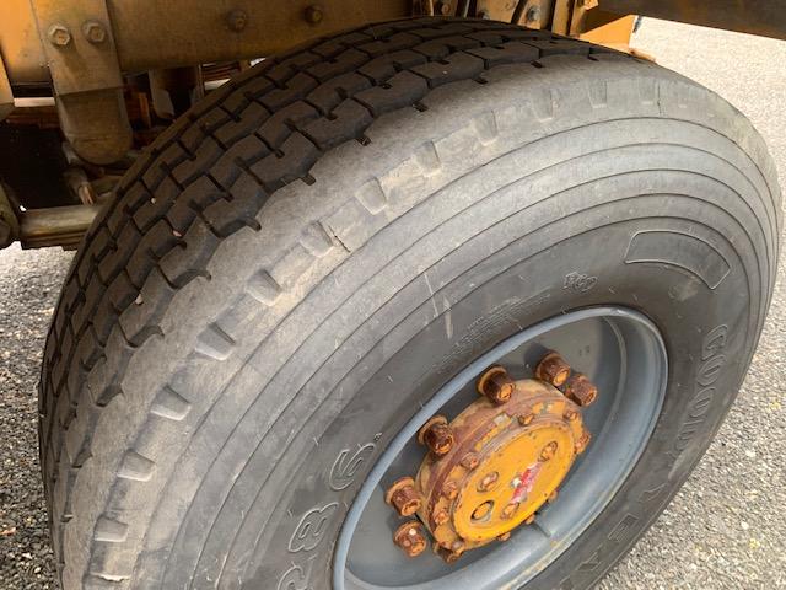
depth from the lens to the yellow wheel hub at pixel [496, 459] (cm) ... 144.2
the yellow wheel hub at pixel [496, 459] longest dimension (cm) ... 29.0
